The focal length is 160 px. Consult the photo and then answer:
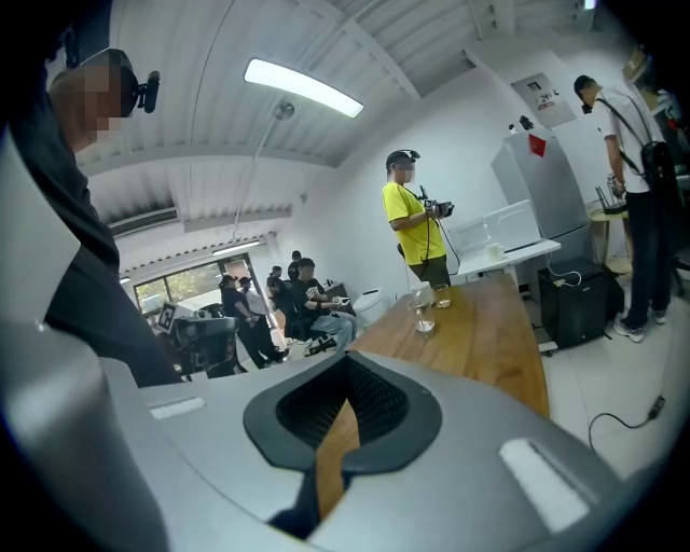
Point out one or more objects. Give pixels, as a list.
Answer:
- taller glass (422,308)

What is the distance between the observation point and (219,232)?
3301 mm

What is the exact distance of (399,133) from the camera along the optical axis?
1.74 m

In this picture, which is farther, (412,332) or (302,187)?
(302,187)

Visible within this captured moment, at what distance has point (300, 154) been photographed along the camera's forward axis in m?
2.09

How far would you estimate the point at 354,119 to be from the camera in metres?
1.78

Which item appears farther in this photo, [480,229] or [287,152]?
[287,152]

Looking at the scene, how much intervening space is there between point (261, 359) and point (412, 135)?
3.87m

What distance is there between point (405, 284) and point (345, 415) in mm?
2282

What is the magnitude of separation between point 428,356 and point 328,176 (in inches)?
124.14

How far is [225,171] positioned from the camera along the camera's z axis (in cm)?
180.0

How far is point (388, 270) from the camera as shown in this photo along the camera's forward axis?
2524mm

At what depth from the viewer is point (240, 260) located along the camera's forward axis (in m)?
4.54

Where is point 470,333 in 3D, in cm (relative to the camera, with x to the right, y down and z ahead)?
(34.4, 17.4, 37.2)

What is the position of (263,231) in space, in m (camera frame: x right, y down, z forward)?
(-2.498, -1.194, 4.535)

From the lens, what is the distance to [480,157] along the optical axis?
4.079 feet

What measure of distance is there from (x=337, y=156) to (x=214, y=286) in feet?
15.11

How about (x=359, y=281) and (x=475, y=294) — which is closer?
(x=475, y=294)
